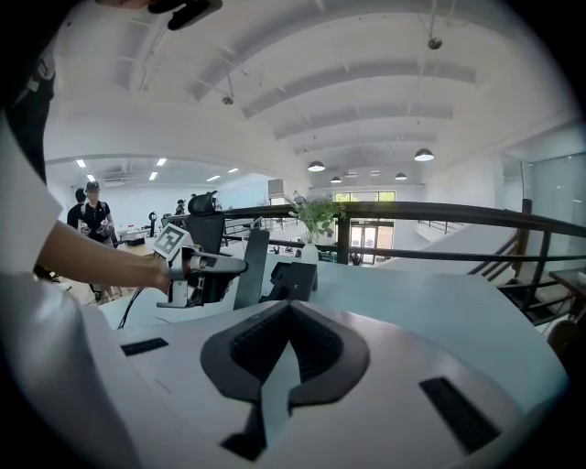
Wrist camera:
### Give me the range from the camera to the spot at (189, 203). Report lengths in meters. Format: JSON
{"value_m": 0.93}

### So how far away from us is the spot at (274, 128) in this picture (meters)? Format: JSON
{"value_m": 4.07}

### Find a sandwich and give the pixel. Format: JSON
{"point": null}

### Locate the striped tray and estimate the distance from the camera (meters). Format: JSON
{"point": null, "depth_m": null}

